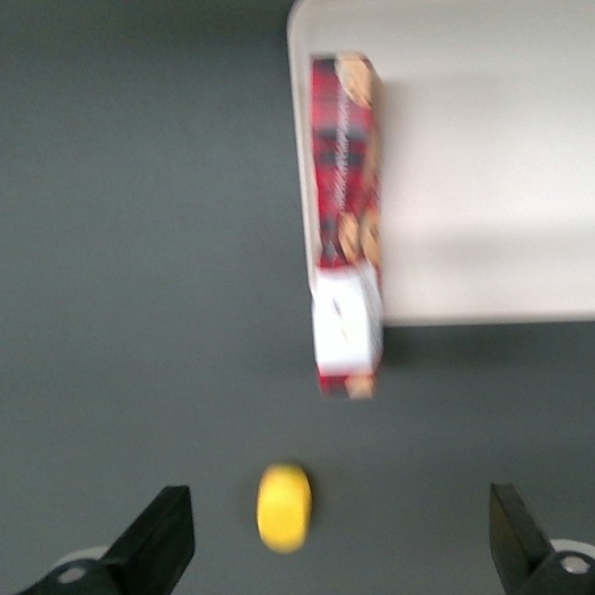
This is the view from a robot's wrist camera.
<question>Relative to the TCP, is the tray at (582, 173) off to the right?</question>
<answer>Yep.</answer>
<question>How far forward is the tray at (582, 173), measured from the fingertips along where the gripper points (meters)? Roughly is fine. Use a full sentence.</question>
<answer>Only counting the approach direction, the tray at (582, 173) is forward of the fingertip plane by 0.28 m.</answer>
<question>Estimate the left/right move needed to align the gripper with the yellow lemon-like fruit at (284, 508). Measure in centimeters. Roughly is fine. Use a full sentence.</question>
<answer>Lining my fingers up with the yellow lemon-like fruit at (284, 508) takes a sideways move of 7 cm left.</answer>
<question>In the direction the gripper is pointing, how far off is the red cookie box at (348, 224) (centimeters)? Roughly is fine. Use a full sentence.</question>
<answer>The gripper's remaining advance to be level with the red cookie box at (348, 224) is 23 cm.</answer>
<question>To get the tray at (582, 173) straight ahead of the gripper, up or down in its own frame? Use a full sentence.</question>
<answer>For pointing at the tray at (582, 173), the required vertical shift in gripper coordinates is up.</answer>
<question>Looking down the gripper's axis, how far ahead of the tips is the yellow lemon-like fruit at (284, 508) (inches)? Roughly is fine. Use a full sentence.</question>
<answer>Looking down the gripper's axis, the fingertips are behind the yellow lemon-like fruit at (284, 508) by 12 in.</answer>
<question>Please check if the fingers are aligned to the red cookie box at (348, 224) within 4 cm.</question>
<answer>Nope.</answer>
